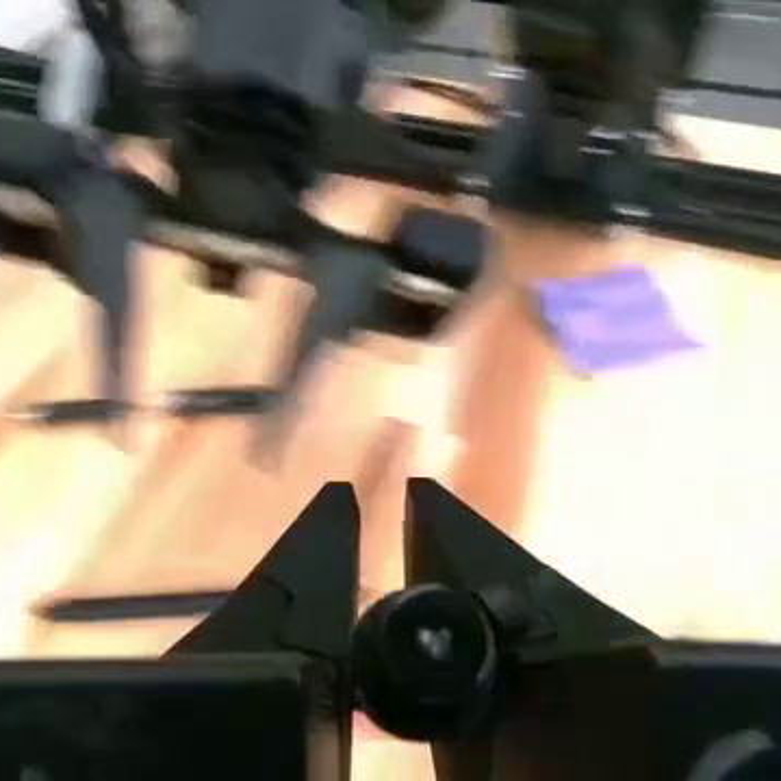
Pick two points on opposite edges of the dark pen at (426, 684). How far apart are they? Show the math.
Actual size ≈ 1.4 cm
Endpoints: (426, 584), (426, 740)
Size in the image = 740 − 584 = 156 px
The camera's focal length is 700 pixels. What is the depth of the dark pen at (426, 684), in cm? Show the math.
Depth = focal length × actual size ÷ size in the image = 700 × 1.4 ÷ 156 = 6.3 cm
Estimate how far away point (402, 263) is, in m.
0.239
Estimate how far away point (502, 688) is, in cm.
6.0
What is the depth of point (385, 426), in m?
0.376
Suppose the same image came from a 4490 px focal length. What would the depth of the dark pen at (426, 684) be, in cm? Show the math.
Depth = focal length × actual size ÷ size in the image = 4490 × 1.4 ÷ 156 = 40.3 cm
